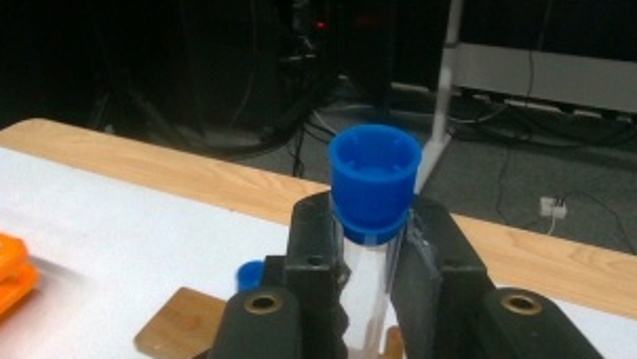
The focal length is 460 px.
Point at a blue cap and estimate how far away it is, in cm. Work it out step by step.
Pixel: (374, 150)
Edge pixels: (375, 125), (375, 243)
Span in the image = 243 - 125 = 118 px
Real span ~ 2.0 cm
Distance from the camera = focal length * real span / span in the image = 460 * 2.0 / 118 = 7.8 cm
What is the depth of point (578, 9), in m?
1.57
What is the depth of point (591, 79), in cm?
141.5
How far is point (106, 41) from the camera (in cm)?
141.0
